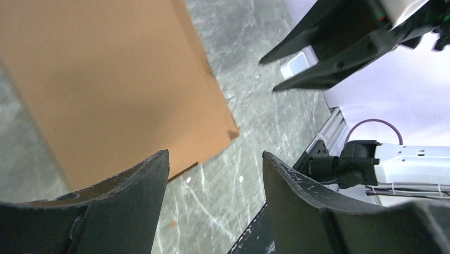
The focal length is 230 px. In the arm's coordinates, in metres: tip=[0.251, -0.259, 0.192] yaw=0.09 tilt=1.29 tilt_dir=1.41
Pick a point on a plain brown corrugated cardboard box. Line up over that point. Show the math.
Plain brown corrugated cardboard box: at (105, 61)
Spot straight below the gripper: (146, 170)
Gap right in the picture ~ -0.055 m
Gap up in the picture ~ 0.101 m
Picture right, in the arm's axes = (cos(yaw), sin(yaw)) = (cos(0.09), sin(0.09)) = (0.996, 0.090)
Picture up, in the arm's axes = (-sin(yaw), cos(yaw)) = (-0.090, 0.996)
Move = gap right * picture right + gap up * picture up = -0.055 * (0.996, 0.090) + 0.101 * (-0.090, 0.996) = (-0.064, 0.096) m
Goal = tip + move = (0.251, -0.259) + (-0.064, 0.096) = (0.187, -0.163) m
Distance to move = sqrt((-0.064)**2 + 0.096**2) = 0.115 m
Lined up before moving (within 0.02 m)? 0.115 >= 0.02, so no
